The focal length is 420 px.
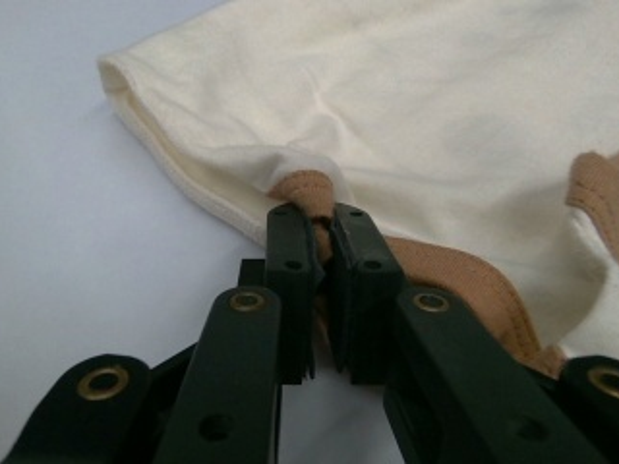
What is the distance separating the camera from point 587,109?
0.481ft

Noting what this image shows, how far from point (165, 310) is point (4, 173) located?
75mm

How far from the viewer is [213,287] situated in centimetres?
11.0

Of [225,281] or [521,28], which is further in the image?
[521,28]

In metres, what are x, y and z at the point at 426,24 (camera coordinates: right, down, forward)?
(0.045, -0.081, 0.166)

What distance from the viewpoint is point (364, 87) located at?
14.5 cm

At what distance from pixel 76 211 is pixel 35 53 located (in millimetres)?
80

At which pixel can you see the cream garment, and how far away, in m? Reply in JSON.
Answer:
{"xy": [414, 107], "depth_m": 0.141}

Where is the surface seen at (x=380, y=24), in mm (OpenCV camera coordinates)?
(27, -81, 164)

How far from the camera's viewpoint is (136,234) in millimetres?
117

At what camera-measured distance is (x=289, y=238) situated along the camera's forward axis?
0.087 meters

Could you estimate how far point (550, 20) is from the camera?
0.175 m

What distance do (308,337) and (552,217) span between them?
8.0 centimetres

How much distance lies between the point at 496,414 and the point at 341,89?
0.379 feet

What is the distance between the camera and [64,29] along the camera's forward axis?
0.527 ft

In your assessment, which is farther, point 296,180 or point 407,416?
point 296,180

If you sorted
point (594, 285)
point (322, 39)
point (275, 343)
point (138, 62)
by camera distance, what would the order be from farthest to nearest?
point (322, 39)
point (138, 62)
point (594, 285)
point (275, 343)

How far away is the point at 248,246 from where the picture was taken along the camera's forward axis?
10.2cm
